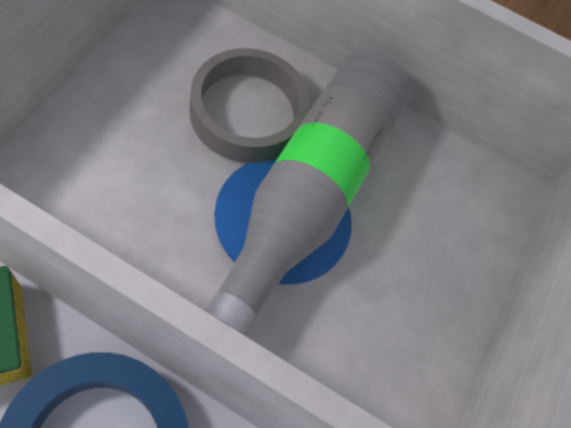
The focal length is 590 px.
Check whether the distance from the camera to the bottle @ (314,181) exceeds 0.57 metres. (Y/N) N.
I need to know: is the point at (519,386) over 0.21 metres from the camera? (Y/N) Y.
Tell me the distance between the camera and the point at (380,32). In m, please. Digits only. 0.458
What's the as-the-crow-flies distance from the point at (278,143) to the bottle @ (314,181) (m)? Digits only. 0.064
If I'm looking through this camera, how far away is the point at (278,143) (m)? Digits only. 0.436
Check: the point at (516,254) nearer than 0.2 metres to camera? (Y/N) N.
